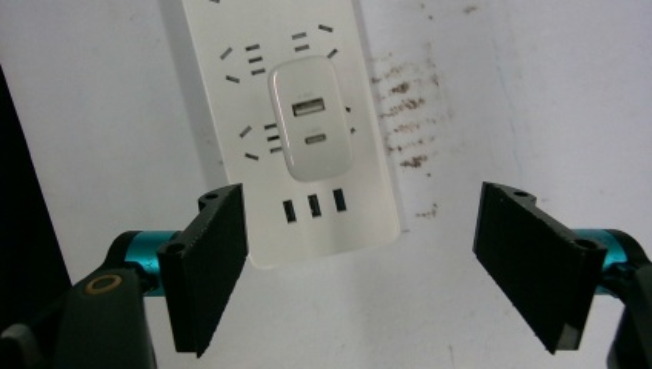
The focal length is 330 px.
Suppose the photo is turned upside down. Does the white charger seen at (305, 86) end up nearer the bottom than the power strip?
Answer:
yes
Starting a slow upward pan at the bottom of the picture, which would a viewer see before the other: the power strip or the white charger?
Answer:
the power strip
